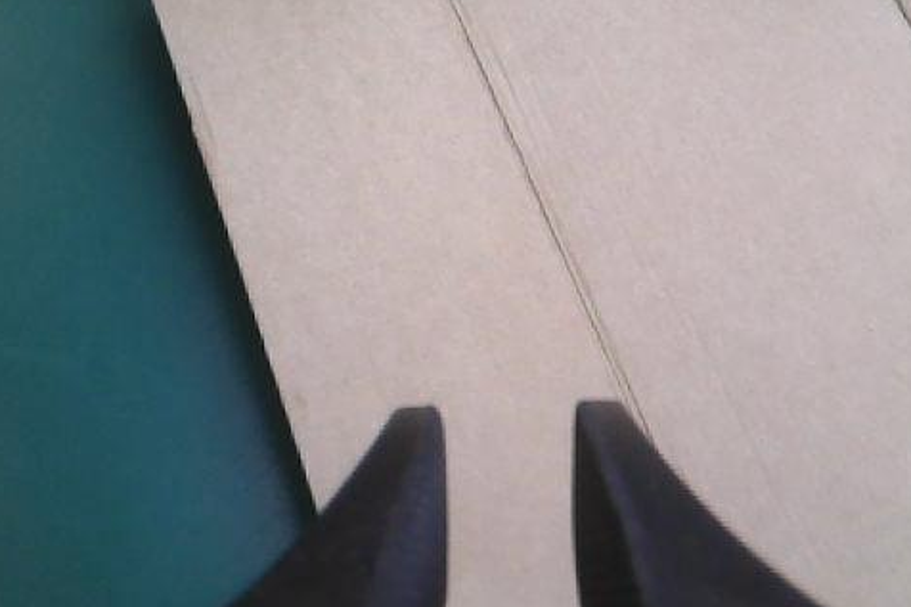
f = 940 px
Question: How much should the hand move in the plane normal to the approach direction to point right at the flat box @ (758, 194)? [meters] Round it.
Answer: Right: 0.09 meters, down: 0.03 meters.

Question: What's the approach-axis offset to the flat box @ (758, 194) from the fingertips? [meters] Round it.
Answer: Approx. 0.20 meters.

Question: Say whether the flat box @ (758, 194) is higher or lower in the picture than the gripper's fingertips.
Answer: Higher.

